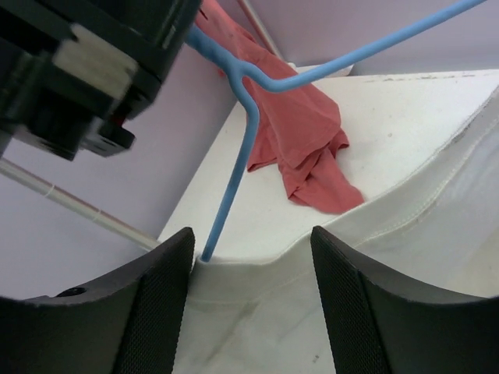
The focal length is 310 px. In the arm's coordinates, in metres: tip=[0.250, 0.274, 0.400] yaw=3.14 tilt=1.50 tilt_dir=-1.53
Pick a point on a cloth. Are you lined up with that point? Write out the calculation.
Cloth: pixel (300, 136)
Spot straight below the gripper: (395, 343)
Error right in the picture ≈ -0.059 m
Error up in the picture ≈ 0.320 m
Picture right, in the arm's axes = (cos(yaw), sin(yaw)) = (cos(3.14), sin(3.14)) = (-1.000, 0.002)
Picture up, in the arm's axes = (-sin(yaw), cos(yaw)) = (-0.002, -1.000)
Move = error right × picture right + error up × picture up = -0.059 × (-1.000, 0.002) + 0.320 × (-0.002, -1.000) = (0.058, -0.320) m
Goal = tip + move = (0.250, 0.274) + (0.058, -0.320) = (0.308, -0.046) m
Length of the move = √(0.058² + (-0.320)²) = 0.325 m
Lined up (within 0.02 m)? 0.325 ≥ 0.02, so no
